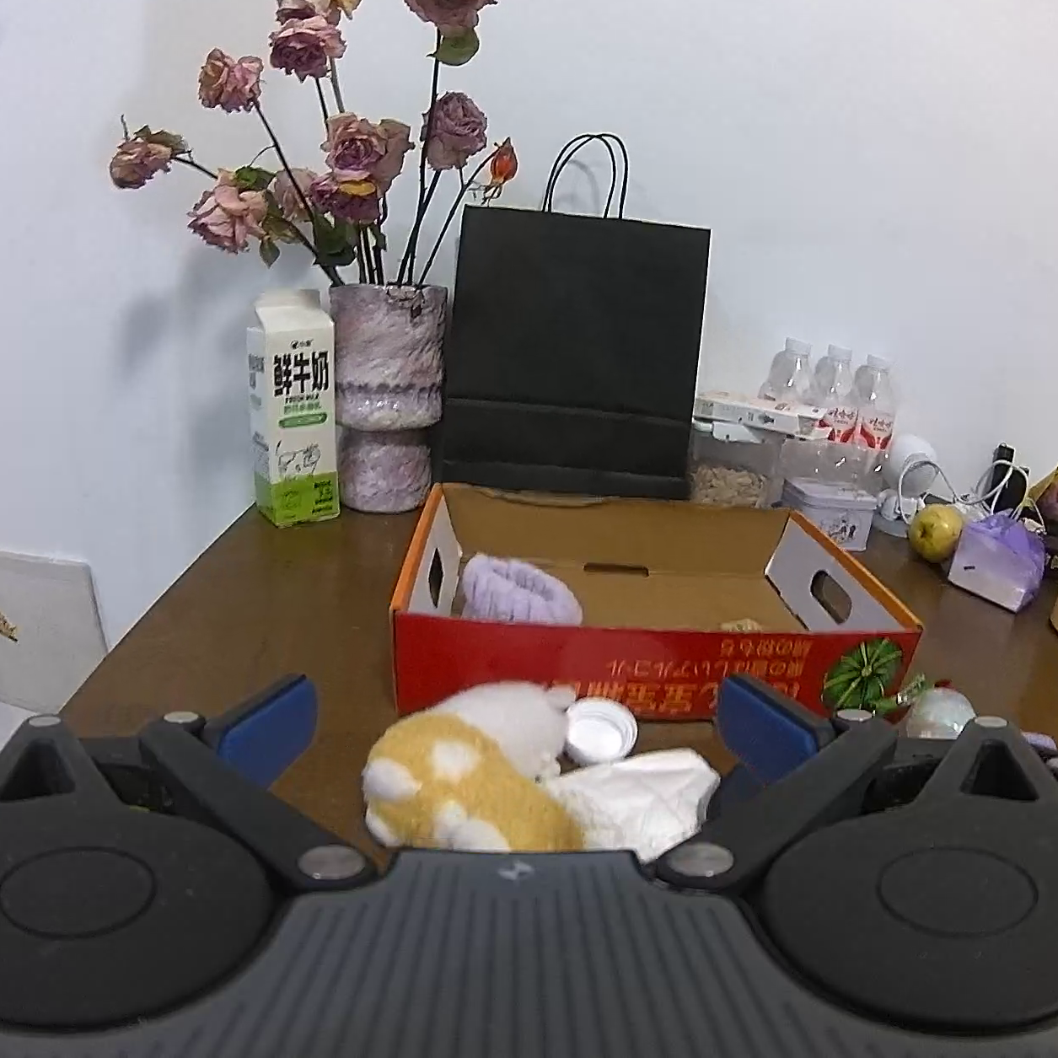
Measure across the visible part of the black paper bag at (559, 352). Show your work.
Real size ≈ 25.0 cm
Edges: (447, 342), (696, 365)
Apparent size = sqrt((696 - 447)^2 + (365 - 342)^2) = 250 px
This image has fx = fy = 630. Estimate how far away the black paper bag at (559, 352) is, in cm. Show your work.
Depth = focal length * real size / apparent size = 630 * 25.0 / 250 = 63.0 cm
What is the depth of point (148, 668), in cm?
36.0
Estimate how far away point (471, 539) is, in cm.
54.7
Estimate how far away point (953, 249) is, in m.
0.650
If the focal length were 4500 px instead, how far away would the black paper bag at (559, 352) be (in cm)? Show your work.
Depth = focal length * real size / apparent size = 4500 * 25.0 / 250 = 450.0 cm
